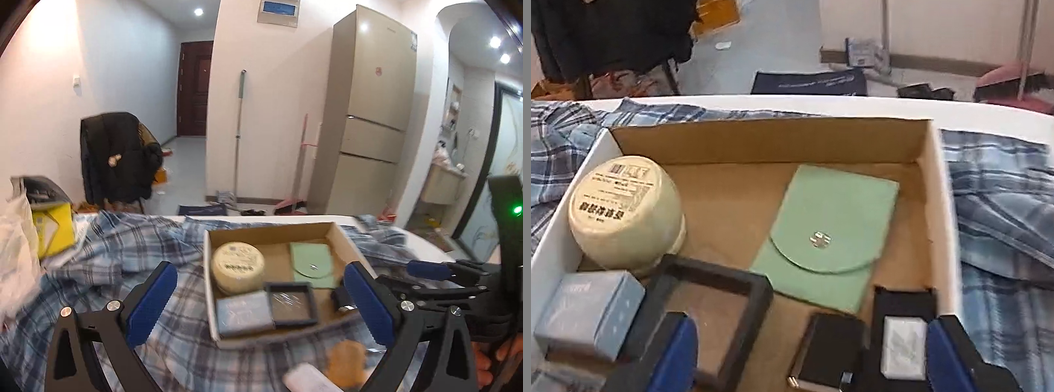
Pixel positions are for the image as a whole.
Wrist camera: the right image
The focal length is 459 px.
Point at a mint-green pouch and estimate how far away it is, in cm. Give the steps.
Location: (832, 228)
Edges: (775, 217), (881, 252)
Size in the image = sqrt((881 - 775)^2 + (252 - 217)^2) = 112 px
Real size: about 7.1 cm
Distance from the camera = focal length * real size / size in the image = 459 * 7.1 / 112 = 29.1 cm
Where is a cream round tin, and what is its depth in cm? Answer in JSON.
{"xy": [627, 213], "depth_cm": 25.2}
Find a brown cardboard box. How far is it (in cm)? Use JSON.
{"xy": [947, 221], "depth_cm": 23.1}
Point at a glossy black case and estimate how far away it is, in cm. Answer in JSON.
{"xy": [828, 354], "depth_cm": 20.4}
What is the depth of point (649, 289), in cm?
25.0
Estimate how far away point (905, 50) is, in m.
1.680
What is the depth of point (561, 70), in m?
1.441
